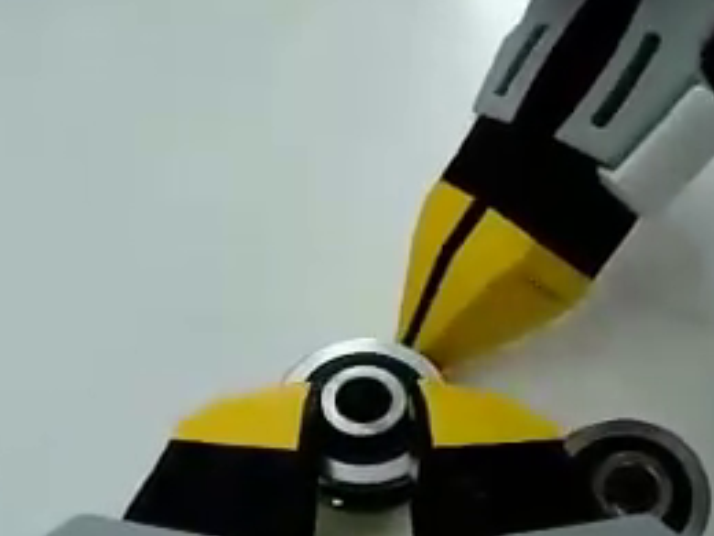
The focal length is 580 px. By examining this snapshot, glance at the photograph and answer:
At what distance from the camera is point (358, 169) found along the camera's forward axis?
233 mm

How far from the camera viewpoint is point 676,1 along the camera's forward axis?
0.111 metres

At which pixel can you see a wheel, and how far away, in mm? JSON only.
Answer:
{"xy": [363, 402], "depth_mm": 139}

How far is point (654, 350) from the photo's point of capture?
0.161 m

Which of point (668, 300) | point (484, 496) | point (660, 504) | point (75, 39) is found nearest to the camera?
point (484, 496)

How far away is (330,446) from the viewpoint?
13.0 cm

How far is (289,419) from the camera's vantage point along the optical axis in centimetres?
10.8

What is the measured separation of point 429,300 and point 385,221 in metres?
0.060

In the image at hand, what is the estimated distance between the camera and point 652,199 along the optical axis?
0.119m

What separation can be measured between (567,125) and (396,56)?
0.199 meters

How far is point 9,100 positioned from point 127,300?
196 millimetres

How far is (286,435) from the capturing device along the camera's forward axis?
10.2cm

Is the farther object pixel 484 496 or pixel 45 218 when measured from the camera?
pixel 45 218

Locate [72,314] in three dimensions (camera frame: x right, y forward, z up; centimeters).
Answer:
(-9.5, 18.0, -2.0)

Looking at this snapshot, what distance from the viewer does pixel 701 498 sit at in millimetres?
109

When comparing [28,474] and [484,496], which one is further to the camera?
[28,474]

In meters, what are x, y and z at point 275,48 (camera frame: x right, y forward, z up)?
(-0.049, 0.323, 0.128)

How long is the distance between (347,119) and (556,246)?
0.506 feet
